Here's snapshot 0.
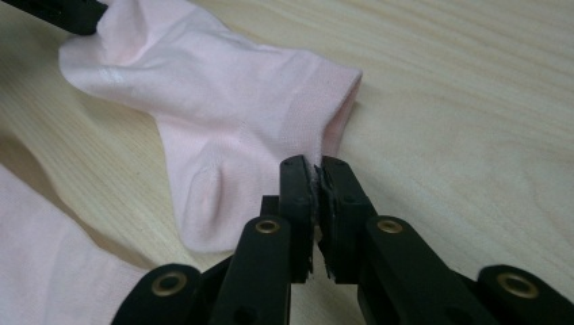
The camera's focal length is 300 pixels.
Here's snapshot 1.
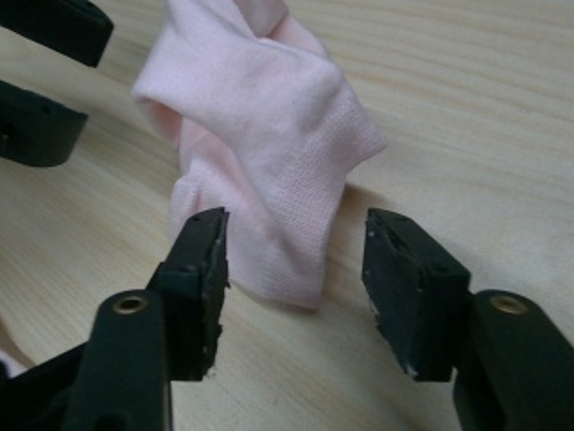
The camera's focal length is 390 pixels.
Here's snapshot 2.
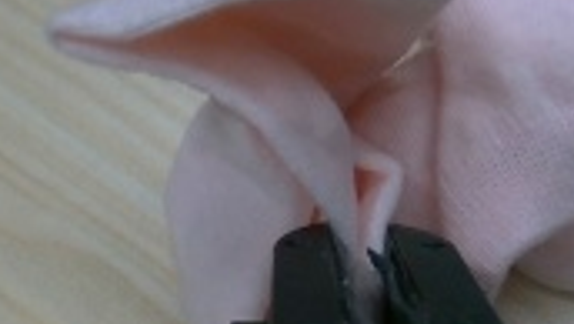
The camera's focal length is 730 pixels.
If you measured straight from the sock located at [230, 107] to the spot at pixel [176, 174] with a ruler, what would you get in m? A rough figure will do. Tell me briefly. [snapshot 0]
It comes to 0.03 metres.
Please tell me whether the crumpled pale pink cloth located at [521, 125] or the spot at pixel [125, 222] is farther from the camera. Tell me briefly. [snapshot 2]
The spot at pixel [125, 222] sits farther back.
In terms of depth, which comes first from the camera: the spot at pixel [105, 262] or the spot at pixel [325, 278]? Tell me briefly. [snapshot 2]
I'd say the spot at pixel [325, 278].
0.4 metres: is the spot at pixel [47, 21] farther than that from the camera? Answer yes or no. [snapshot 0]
no
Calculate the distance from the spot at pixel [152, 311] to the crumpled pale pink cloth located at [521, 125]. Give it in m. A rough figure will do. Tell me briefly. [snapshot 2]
Estimated: 0.09 metres.
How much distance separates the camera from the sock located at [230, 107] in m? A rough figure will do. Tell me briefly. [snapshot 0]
Close to 0.12 metres.
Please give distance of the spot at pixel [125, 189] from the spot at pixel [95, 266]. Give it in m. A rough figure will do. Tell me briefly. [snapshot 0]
Somewhere around 0.03 metres.
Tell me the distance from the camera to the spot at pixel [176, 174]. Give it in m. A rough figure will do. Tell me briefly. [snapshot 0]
Roughly 0.11 metres from the viewpoint.
